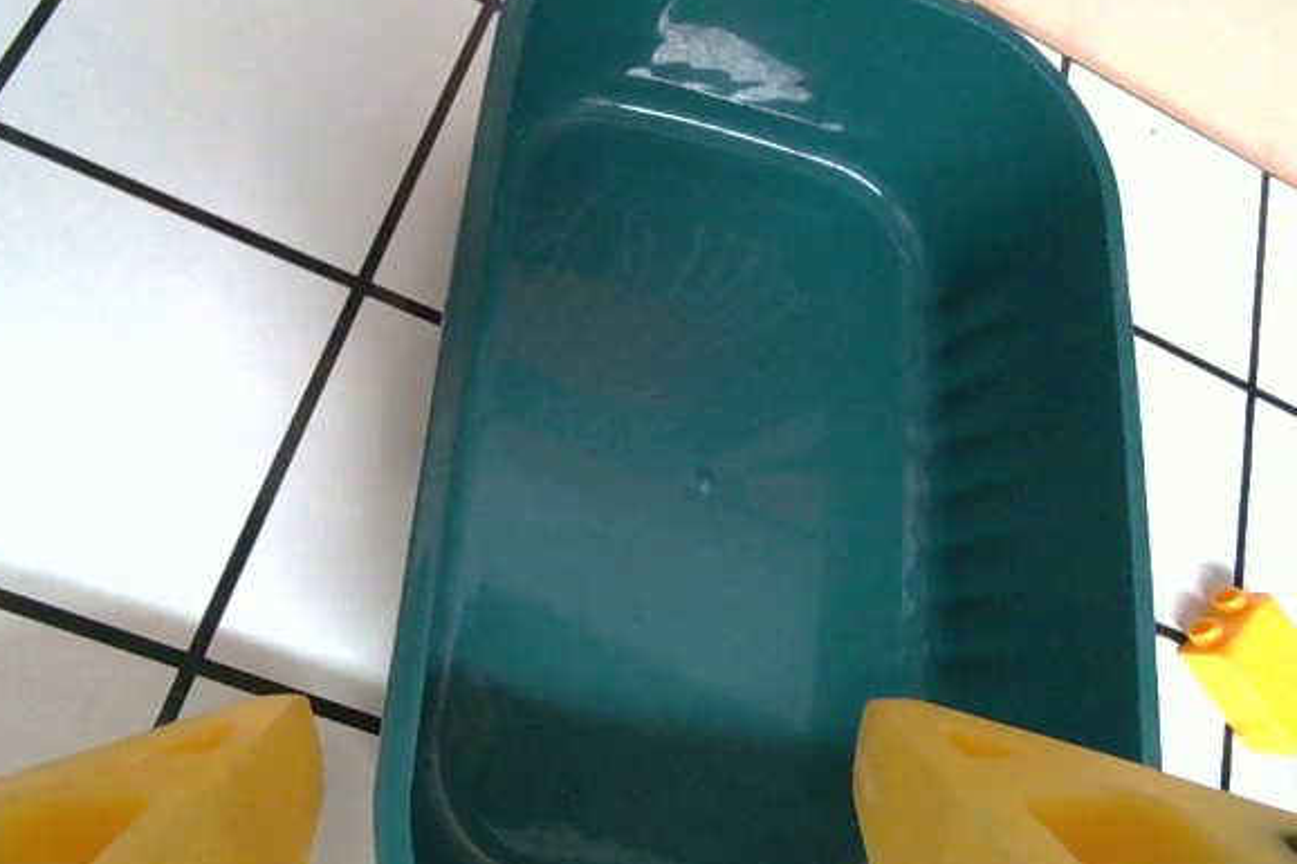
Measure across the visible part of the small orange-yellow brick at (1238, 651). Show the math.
Real size ~ 4.5 cm
Edge pixels: (1238, 591), (1238, 737)
Apparent size = 737 - 591 = 146 px
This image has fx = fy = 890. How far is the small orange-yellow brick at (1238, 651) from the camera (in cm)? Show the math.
Distance = focal length * real size / apparent size = 890 * 4.5 / 146 = 27.4 cm
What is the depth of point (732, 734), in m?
0.227
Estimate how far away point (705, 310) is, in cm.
25.5
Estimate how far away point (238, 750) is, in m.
0.077
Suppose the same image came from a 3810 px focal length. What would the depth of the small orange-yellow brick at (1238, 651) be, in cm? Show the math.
Distance = focal length * real size / apparent size = 3810 * 4.5 / 146 = 117.4 cm
